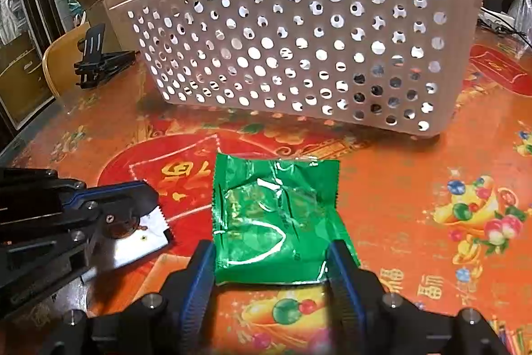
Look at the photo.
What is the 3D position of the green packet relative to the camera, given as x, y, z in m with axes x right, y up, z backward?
(0.002, -0.021, -0.133)

